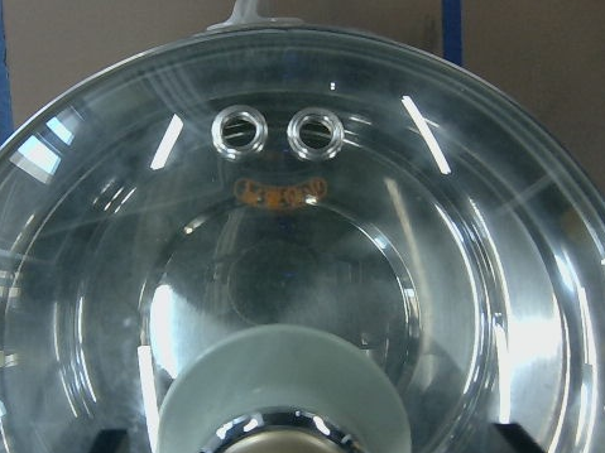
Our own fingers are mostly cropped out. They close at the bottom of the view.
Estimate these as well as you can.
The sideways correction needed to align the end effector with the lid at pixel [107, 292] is 0.08 m to the left.
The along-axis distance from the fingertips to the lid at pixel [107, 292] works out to 0.10 m.
